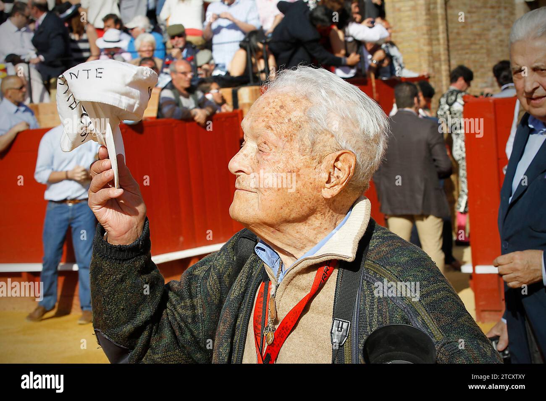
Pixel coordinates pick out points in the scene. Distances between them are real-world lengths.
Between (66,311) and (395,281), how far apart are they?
6.33m

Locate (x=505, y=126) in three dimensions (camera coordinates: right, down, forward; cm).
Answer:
(236, -75, 571)

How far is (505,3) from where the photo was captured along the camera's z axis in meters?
14.7

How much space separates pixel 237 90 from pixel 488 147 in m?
4.04

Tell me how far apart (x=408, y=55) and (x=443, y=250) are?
26.3ft

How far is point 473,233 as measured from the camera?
598 centimetres

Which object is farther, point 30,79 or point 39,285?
point 30,79

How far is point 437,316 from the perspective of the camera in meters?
1.49

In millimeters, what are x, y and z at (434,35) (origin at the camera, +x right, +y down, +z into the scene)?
(4134, -4220, 14406)

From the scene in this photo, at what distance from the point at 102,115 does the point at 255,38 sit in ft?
23.5

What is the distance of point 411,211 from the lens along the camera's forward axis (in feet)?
20.5

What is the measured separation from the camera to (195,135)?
277 inches

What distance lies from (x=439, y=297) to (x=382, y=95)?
9297 mm

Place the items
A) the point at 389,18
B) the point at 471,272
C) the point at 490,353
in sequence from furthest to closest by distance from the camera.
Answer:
the point at 389,18
the point at 471,272
the point at 490,353

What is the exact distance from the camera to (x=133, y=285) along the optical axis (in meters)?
1.75

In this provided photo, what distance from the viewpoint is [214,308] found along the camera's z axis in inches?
76.6

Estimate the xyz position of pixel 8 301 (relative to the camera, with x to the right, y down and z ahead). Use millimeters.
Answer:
(-3460, 1325, 7371)

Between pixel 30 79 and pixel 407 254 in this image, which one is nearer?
pixel 407 254

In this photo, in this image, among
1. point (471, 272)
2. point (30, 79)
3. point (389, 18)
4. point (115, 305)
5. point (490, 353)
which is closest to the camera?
point (490, 353)

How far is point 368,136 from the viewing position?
1.71 metres

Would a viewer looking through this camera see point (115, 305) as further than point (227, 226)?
No

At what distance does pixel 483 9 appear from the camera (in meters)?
14.7
